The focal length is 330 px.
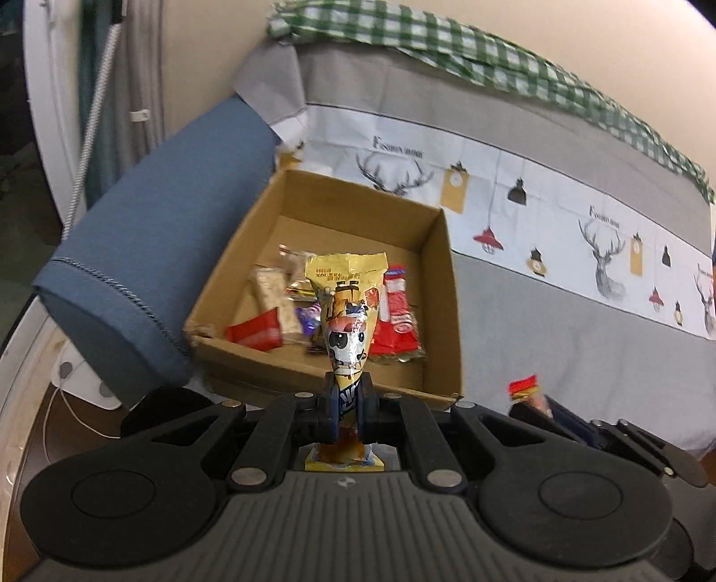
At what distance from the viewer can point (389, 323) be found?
0.41 m

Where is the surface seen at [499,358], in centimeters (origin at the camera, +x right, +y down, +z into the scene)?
(24.6, 9.8, 50.0)

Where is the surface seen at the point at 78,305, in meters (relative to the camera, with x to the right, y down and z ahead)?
(-0.260, 0.007, 0.241)

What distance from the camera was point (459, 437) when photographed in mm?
83

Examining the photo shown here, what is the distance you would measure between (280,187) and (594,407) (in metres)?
0.67

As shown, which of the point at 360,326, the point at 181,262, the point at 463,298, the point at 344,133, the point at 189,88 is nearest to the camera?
the point at 360,326

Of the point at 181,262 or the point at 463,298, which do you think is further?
the point at 463,298

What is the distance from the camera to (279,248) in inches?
20.54

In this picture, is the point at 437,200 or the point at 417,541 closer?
the point at 417,541

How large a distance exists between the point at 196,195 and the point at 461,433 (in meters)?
0.43

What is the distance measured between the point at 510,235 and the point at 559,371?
13.80 inches

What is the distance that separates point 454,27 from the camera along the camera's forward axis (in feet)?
1.82

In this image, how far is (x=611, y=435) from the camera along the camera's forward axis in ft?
0.51

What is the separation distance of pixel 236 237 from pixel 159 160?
0.643 ft

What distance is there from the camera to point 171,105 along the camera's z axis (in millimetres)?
847

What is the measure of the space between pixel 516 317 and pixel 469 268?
13.7 cm

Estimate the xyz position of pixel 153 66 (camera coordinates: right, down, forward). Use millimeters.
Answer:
(-577, -687, 675)

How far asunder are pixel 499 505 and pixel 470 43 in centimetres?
84.3

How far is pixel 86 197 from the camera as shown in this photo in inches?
28.97

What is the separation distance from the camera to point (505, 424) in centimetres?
7.9

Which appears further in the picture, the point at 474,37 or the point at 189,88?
the point at 189,88

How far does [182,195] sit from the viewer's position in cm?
38.1

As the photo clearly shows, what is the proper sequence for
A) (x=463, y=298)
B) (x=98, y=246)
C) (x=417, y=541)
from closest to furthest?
(x=417, y=541) < (x=98, y=246) < (x=463, y=298)
